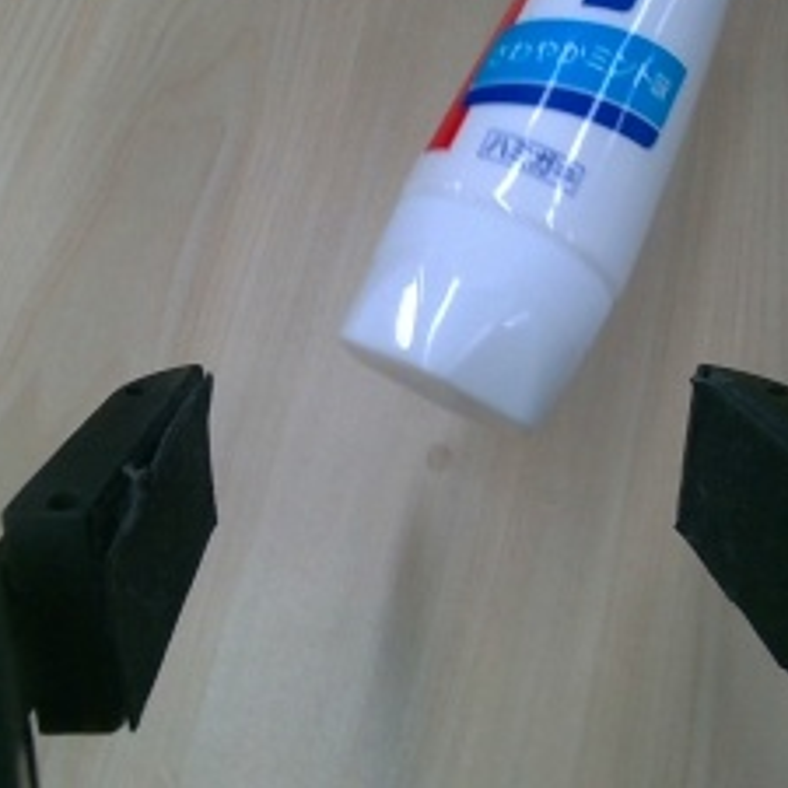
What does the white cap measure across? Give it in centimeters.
3
